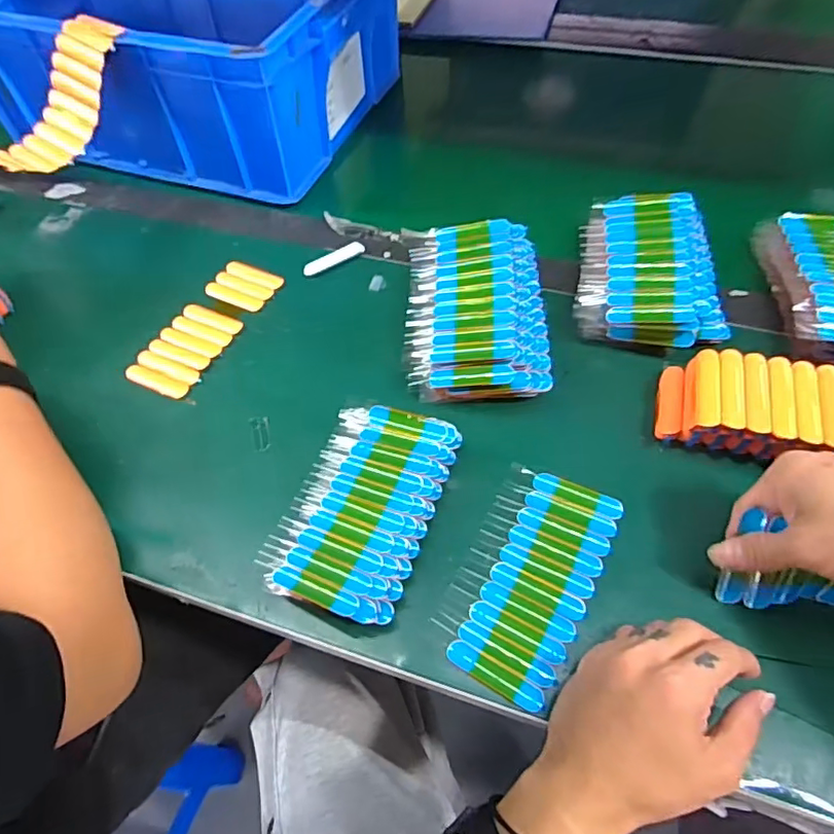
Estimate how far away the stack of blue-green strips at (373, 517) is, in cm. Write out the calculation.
Edge pixels: (396, 409), (319, 609)
Physical size ≈ 14.8 cm
Size in the image = sqrt((396 - 319)^2 + (609 - 409)^2) = 214 px
Focal length ≈ 580 px
Depth = focal length * physical size / size in the image = 580 * 14.8 / 214 = 40.1 cm
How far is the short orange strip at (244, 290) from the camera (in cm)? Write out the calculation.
Edge pixels: (204, 292), (284, 282)
Physical size ≈ 7.4 cm
Size in the image = sqrt((284 - 204)^2 + (292 - 282)^2) = 81 px
Depth = focal length * physical size / size in the image = 580 * 7.4 / 81 = 53.0 cm
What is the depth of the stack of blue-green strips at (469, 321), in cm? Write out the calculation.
Edge pixels: (480, 220), (480, 400)
Physical size ≈ 14.4 cm
Size in the image = 400 - 220 = 180 px
Depth = focal length * physical size / size in the image = 580 * 14.4 / 180 = 46.4 cm
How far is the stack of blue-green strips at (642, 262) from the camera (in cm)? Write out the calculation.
Edge pixels: (573, 314), (726, 315)
Physical size ≈ 12.6 cm
Size in the image = sqrt((726 - 573)^2 + (315 - 314)^2) = 153 px
Depth = focal length * physical size / size in the image = 580 * 12.6 / 153 = 47.8 cm
